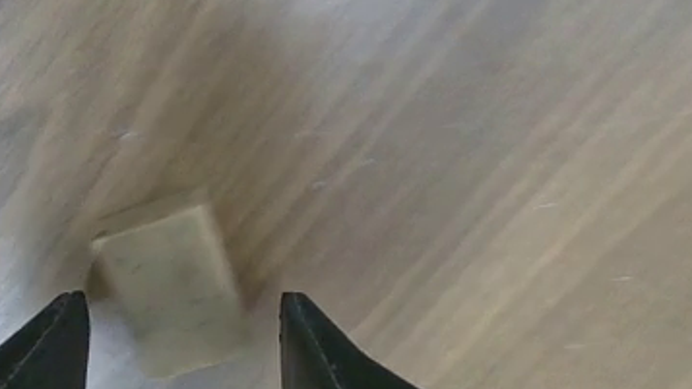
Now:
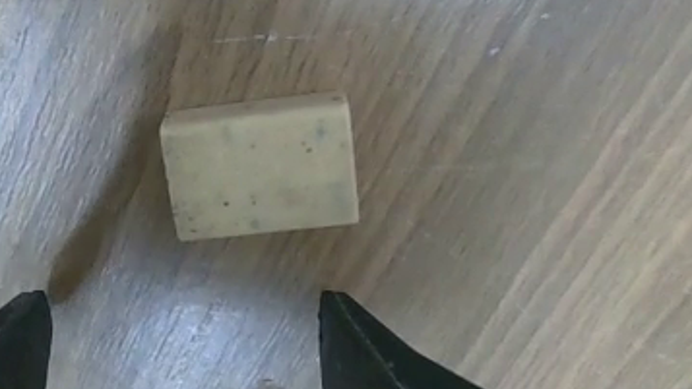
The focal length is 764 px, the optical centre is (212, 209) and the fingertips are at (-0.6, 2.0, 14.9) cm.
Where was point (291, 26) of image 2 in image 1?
[147, 128]
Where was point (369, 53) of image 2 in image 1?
[212, 165]
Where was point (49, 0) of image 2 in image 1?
out of view
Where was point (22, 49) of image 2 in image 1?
out of view
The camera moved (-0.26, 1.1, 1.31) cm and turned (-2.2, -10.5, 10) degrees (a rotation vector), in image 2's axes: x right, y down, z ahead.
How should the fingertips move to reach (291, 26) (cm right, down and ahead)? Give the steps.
In image 1: (147, 128)
Lens distortion: small
With the camera's turn undone = (147, 128) rotated by (2.2, 10.5, -10) degrees = (271, 99)
Disparity in y = 99 − 26 = 73 px
Pixels from centre = 99 − 209 = -110 px
Depth = (focal length × move down − pixels from centre × move ahead) ÷ disparity = (764 × 1.1 − (-110) × 1.31) ÷ 73 = (840.4 − (-144.1)) ÷ 73 = 984.5 ÷ 73 = 13.5 cm
Right of the camera = (x − centre x) × depth ÷ focal length = (291 − 212) × 13.5 ÷ 764 = 1.4 cm
Down from the camera = (y − centre y) × depth ÷ focal length = (26 − 209) × 13.5 ÷ 764 = -3.2 cm
From the fingertips = (right, down, depth) − fingertips = (1.4, -3.2, 13.5) − (-0.6, 2.0, 14.9) = (2.0, -5.2, -1.4) cm
Between the fingers? no
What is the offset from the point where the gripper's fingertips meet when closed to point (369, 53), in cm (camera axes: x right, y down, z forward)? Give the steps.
In image 1: (212, 165)
Lens distortion: small
With the camera's turn undone = (212, 165) rotated by (2.2, 10.5, -10) degrees = (343, 123)
Disparity in y = 123 − 53 = 70 px
Pixels from centre = 123 − 209 = -86 px
Depth = (focal length × move down − pixels from centre × move ahead) ÷ disparity = (764 × 1.1 − (-86) × 1.31) ÷ 70 = (840.4 − (-112.66)) ÷ 70 = 953.06 ÷ 70 = 13.6 cm
Right of the camera = (x − centre x) × depth ÷ focal length = (369 − 212) × 13.6 ÷ 764 = 2.8 cm
Down from the camera = (y − centre y) × depth ÷ focal length = (53 − 209) × 13.6 ÷ 764 = -2.8 cm
From the fingertips = (right, down, depth) − fingertips = (2.8, -2.8, 13.6) − (-0.6, 2.0, 14.9) = (3.4, -4.8, -1.3) cm
Between the fingers? no
